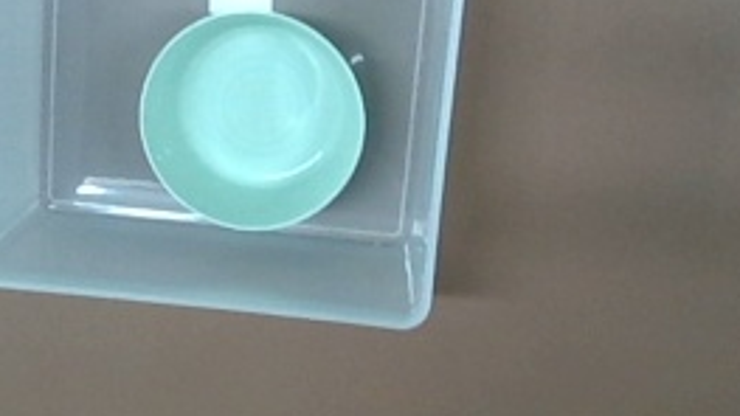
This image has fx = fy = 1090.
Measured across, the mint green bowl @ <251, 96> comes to 12 centimetres.
